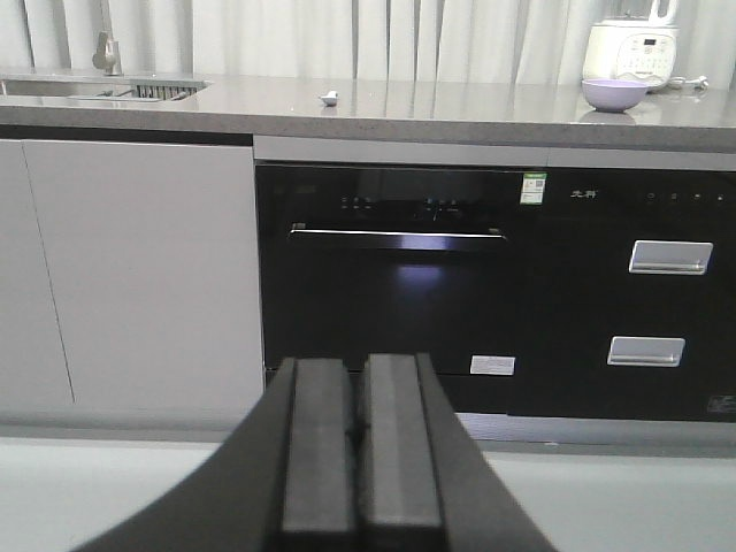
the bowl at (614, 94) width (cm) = 6.7
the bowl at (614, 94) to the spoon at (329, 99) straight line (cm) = 58.6
